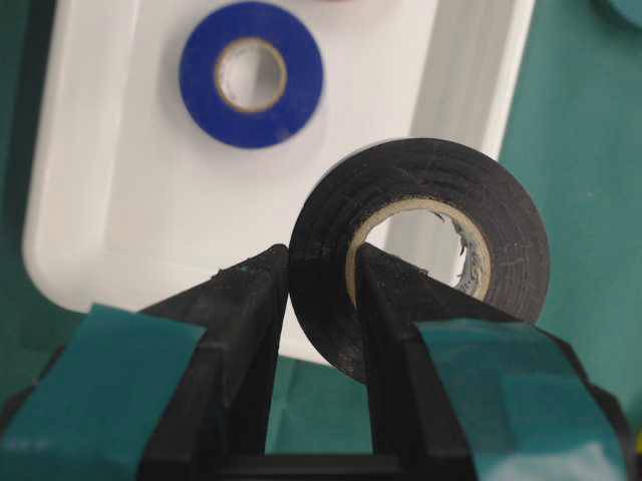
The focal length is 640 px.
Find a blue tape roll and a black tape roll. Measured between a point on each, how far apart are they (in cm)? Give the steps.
Blue tape roll: at (248, 20), depth ≈ 32.1 cm
Black tape roll: at (483, 185), depth ≈ 14.1 cm
Gap in the image plane ≈ 12.0 cm
Depth gap = 32.1 - 14.1 = 18.0 cm
Straight-line distance = √(gap in the image plane² + depth gap²) = √(12.0² + 18.0²) = 21.6 cm
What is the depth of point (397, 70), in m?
0.341
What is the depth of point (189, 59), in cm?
32.6
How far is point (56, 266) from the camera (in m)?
0.330
